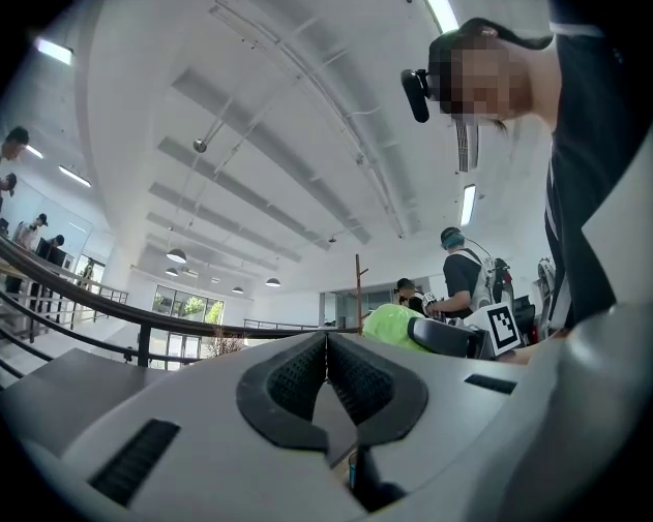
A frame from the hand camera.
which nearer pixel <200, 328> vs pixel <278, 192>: Pixel <200, 328>.
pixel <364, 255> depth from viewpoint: 5.1 metres.
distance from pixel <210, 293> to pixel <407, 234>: 7.9 metres.
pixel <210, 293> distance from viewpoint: 5.9 metres.
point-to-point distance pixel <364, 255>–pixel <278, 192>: 3.3 metres.
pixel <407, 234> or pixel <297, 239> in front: Pixel <407, 234>.
